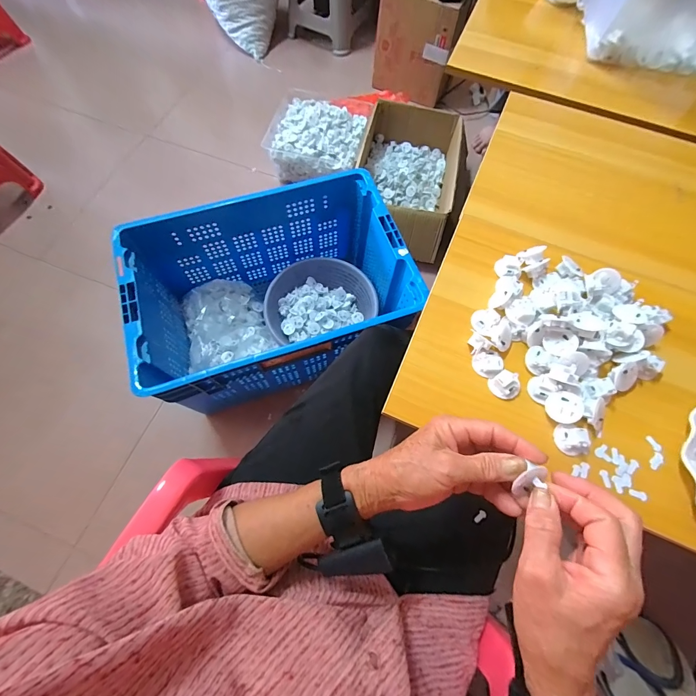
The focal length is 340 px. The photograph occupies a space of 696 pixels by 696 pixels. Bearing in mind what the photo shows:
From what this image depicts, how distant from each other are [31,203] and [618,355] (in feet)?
5.239

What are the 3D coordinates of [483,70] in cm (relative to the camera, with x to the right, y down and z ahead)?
(27.2, -55.9, 68.0)

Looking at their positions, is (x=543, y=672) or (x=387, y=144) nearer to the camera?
(x=543, y=672)

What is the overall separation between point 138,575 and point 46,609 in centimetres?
6.2

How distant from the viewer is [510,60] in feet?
2.261

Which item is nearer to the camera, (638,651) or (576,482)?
(576,482)

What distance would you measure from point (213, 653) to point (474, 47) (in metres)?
1.011

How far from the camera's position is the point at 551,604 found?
0.220 m

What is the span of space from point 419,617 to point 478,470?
21.2cm

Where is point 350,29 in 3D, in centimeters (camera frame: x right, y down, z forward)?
(1.0, -131.3, 139.4)

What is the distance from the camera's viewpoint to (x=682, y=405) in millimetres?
364

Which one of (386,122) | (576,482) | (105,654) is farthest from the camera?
(386,122)

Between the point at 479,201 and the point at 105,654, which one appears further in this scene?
the point at 479,201

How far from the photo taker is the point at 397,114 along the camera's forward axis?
3.726ft

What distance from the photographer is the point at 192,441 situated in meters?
1.010

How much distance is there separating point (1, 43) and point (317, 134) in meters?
1.379

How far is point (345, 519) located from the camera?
0.304m

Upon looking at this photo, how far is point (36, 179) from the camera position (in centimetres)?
110.6

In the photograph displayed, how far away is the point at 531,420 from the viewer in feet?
1.178

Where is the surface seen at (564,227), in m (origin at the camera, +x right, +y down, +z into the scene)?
(0.305, -0.170, 0.476)

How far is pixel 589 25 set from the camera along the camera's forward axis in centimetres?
65.6

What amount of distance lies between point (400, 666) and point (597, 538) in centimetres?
21.0

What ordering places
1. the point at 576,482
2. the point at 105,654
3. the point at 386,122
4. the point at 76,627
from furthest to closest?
the point at 386,122, the point at 576,482, the point at 76,627, the point at 105,654
